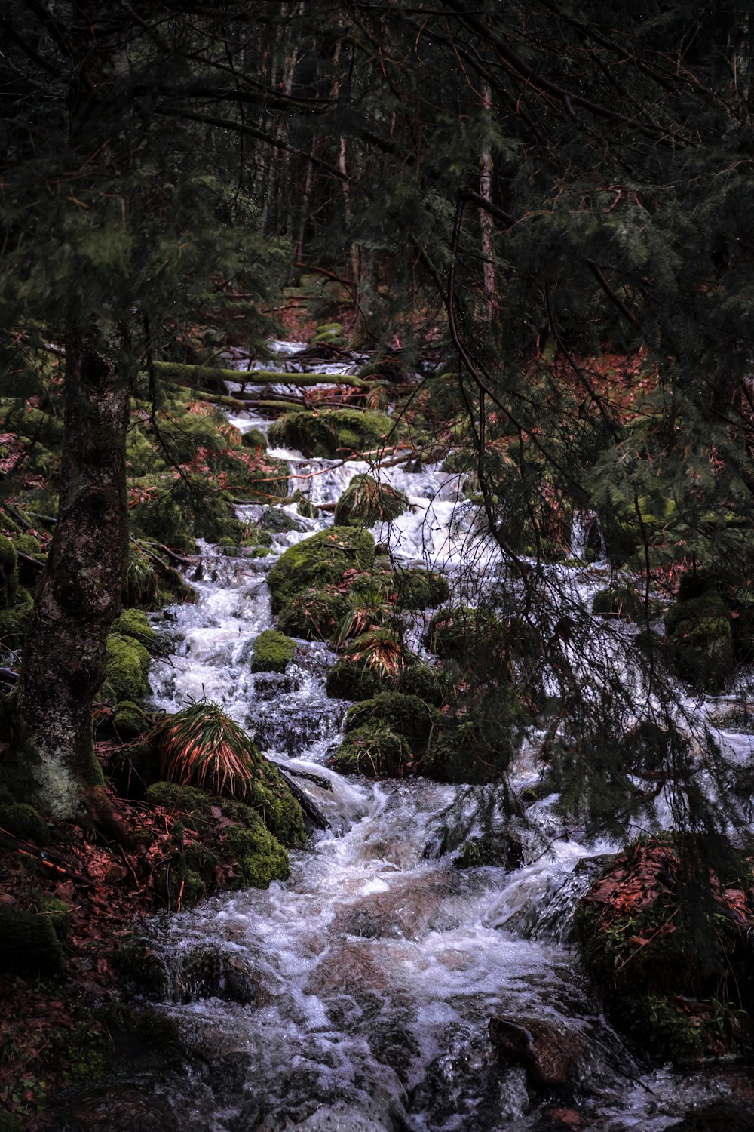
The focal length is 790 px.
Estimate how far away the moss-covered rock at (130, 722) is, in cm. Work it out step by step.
Edge pixels: (130, 701), (130, 739)
Real size ~ 30.9 cm
Size in the image = 739 - 701 = 38 px
Distance = focal length * real size / size in the image = 790 * 30.9 / 38 = 642.4 cm
